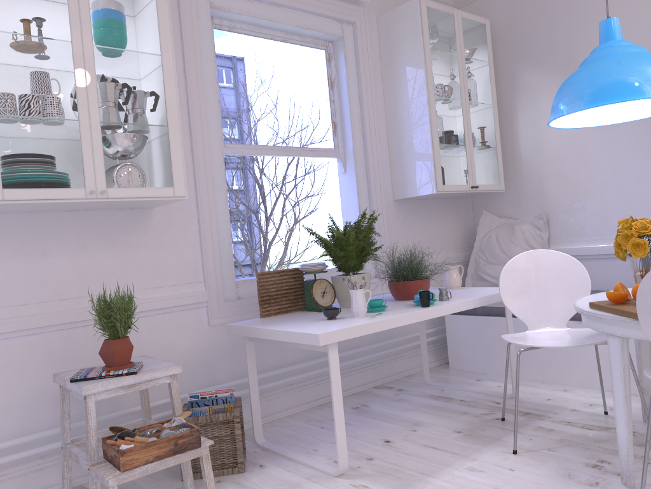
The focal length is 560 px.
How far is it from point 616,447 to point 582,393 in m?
0.80

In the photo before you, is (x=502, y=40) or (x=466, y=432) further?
(x=502, y=40)

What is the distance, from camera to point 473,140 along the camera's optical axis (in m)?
4.05

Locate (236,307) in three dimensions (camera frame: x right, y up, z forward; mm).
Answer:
(-499, -356, 3170)

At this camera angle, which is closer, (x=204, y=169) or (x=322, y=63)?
(x=204, y=169)

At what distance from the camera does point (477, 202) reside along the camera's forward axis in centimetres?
462

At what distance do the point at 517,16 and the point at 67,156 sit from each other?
344 centimetres

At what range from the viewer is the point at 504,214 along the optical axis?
4436mm

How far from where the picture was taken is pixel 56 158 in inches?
87.9

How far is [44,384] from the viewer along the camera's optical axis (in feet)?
8.27

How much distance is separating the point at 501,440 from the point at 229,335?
150cm

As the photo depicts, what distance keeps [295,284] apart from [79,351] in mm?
1113

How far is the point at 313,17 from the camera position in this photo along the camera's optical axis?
3705 millimetres

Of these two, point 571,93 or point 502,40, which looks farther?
point 502,40

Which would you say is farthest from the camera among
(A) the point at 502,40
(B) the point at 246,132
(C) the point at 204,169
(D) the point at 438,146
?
(A) the point at 502,40

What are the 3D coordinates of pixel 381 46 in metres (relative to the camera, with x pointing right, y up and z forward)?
(0.40, 1.41, 4.03)

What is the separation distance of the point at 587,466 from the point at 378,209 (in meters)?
2.15

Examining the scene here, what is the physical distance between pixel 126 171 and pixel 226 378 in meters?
1.30

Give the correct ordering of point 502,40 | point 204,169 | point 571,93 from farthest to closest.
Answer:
1. point 502,40
2. point 204,169
3. point 571,93

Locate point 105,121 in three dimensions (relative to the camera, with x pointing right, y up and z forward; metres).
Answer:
(-0.92, 0.51, 2.36)

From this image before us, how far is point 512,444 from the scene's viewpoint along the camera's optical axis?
2533 millimetres

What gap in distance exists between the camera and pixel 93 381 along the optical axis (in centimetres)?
214

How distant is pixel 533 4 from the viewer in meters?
4.13
